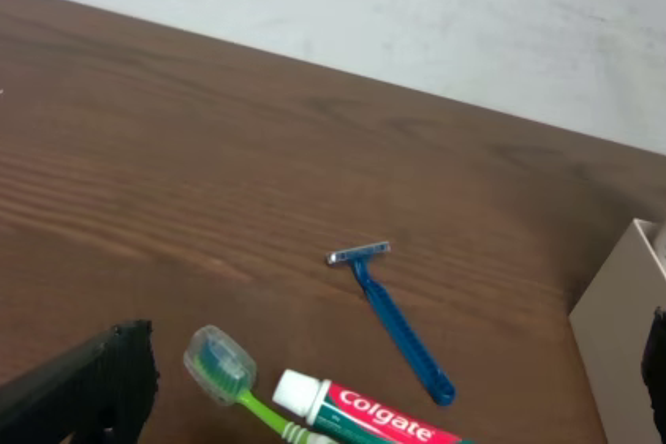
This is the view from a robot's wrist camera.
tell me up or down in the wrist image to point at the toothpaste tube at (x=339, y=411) down
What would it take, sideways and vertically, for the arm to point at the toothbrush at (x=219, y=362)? left: 81 millimetres, then down: 122 millimetres
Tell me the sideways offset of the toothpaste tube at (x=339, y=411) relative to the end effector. left: 23 millimetres
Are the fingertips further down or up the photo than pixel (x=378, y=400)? up
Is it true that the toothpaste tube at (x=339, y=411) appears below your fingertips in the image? yes
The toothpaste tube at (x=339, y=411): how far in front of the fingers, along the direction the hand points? 92 millimetres
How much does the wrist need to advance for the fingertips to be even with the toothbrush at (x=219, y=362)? 105 millimetres
